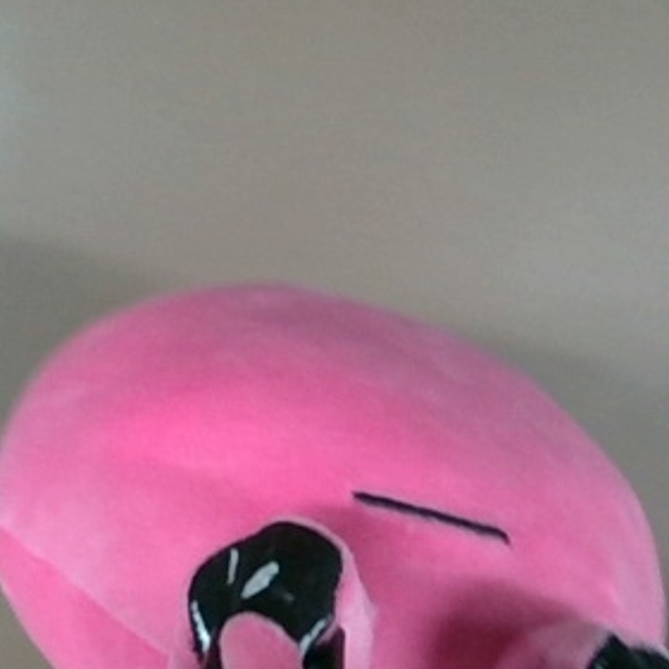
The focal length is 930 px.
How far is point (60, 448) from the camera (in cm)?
20.6
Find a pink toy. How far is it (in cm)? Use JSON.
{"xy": [255, 472], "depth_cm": 19.6}
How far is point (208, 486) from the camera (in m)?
0.20
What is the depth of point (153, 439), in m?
0.20
